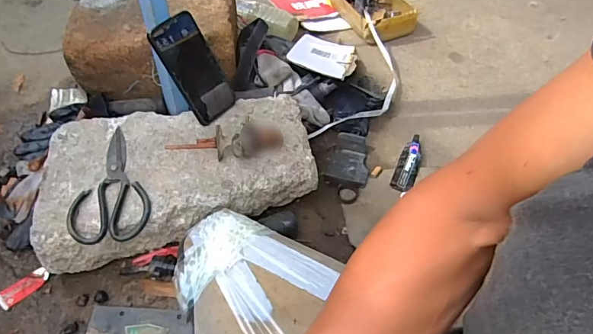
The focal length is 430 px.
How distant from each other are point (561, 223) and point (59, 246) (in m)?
0.597

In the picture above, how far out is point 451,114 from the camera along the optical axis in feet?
2.919

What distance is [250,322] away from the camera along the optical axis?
1.562ft

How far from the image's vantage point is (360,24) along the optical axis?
1.048 metres

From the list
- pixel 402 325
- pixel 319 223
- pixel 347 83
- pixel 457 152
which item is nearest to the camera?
pixel 402 325

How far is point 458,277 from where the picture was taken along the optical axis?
0.331 meters

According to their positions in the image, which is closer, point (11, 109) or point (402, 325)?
point (402, 325)

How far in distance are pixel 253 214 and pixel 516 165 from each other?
0.474 metres

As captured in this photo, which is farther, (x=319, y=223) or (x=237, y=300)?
(x=319, y=223)

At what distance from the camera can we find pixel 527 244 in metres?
0.232

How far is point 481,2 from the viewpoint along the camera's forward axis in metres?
1.184

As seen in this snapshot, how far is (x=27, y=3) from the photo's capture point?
3.637ft

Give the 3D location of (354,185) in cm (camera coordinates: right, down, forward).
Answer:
(10.1, 3.2, 74.8)

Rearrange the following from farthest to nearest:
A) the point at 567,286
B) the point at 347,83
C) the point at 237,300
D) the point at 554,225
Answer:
1. the point at 347,83
2. the point at 237,300
3. the point at 554,225
4. the point at 567,286

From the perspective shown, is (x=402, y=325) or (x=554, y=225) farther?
(x=402, y=325)

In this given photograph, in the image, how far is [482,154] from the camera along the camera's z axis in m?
0.304

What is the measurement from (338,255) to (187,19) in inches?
17.16

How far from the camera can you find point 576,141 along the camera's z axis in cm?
23.6

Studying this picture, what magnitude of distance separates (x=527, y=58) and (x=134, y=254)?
3.066 feet

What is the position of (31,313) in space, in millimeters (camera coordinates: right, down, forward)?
(-381, 210, 614)

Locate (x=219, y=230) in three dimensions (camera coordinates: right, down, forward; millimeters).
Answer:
(-100, 82, 553)

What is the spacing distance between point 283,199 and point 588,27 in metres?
0.892

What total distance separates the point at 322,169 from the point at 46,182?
446 millimetres
